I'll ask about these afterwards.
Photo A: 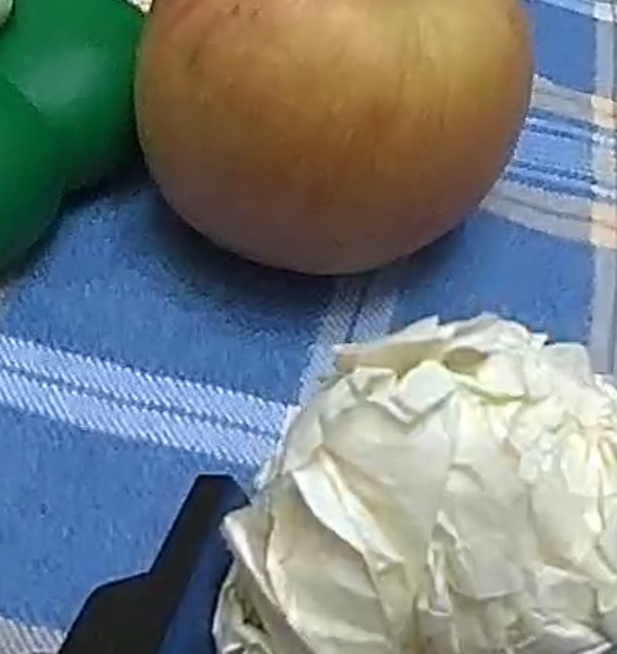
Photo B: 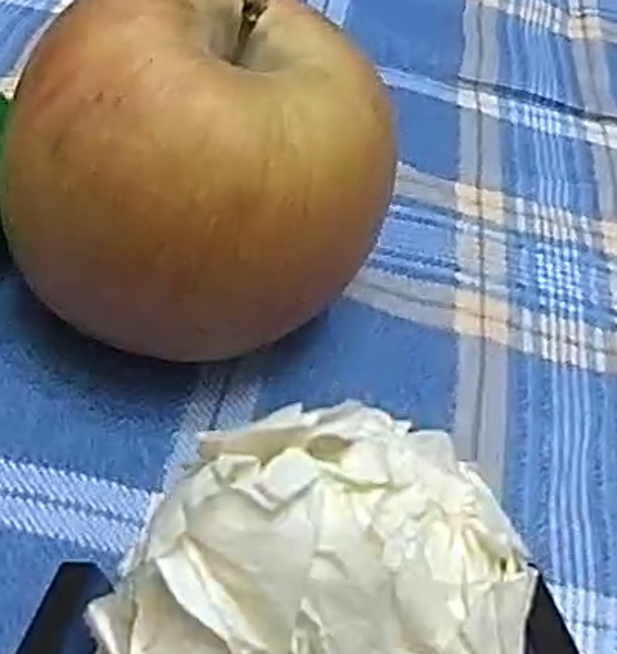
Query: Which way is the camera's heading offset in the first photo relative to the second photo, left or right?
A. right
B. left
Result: B
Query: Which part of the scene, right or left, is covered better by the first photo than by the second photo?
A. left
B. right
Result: A
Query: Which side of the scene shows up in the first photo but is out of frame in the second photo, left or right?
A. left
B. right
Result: A
